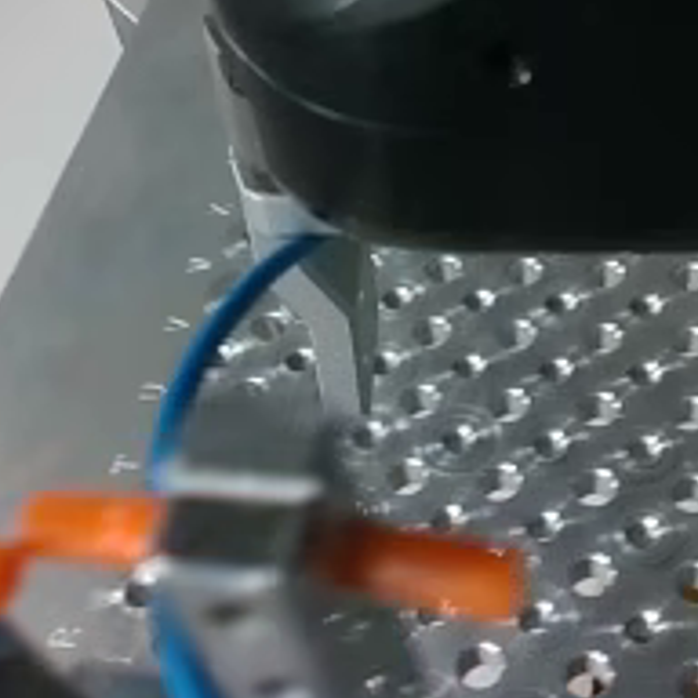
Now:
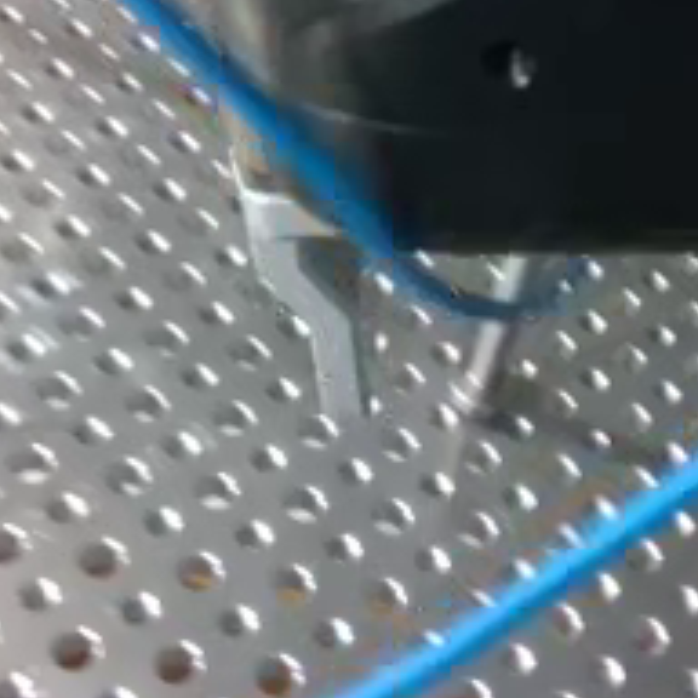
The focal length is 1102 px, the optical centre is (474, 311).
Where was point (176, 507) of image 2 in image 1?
out of view
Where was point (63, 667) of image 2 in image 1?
out of view
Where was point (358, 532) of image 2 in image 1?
out of view
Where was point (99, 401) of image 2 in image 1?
out of view
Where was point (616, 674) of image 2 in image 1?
out of view
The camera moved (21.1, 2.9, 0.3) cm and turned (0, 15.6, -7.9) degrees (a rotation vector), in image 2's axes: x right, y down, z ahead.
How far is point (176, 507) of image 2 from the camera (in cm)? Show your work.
Same point in image 1: out of view, so can't triangulate
Depth ≈ 24.4 cm
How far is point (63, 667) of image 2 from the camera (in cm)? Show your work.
Same point in image 1: out of view, so can't triangulate
Depth ≈ 22.0 cm
